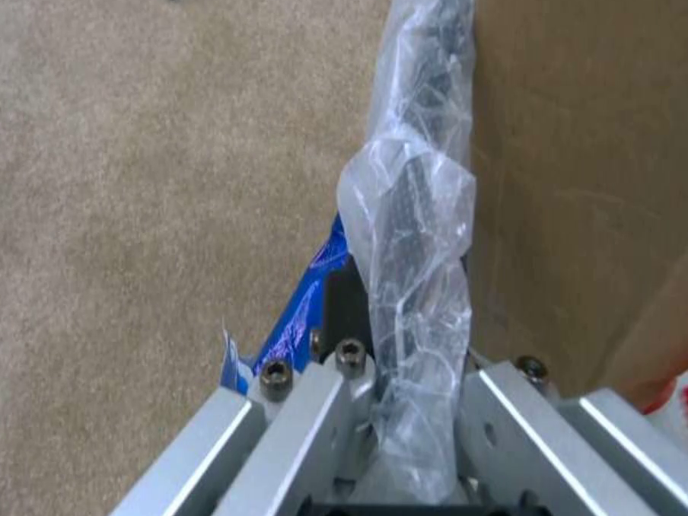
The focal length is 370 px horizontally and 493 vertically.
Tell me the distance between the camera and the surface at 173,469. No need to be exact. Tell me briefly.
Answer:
Maybe 0.07m.
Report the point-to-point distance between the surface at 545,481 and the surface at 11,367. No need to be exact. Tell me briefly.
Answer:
Straight line: 0.45m.
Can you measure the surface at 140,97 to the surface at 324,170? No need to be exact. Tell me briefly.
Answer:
~0.24m
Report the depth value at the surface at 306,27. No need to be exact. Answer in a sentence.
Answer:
The surface at 306,27 sits about 0.55m away.
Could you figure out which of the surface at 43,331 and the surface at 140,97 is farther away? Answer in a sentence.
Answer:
I'd go with the surface at 140,97.
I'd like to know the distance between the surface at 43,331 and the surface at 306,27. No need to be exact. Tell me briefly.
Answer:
Around 0.43m.
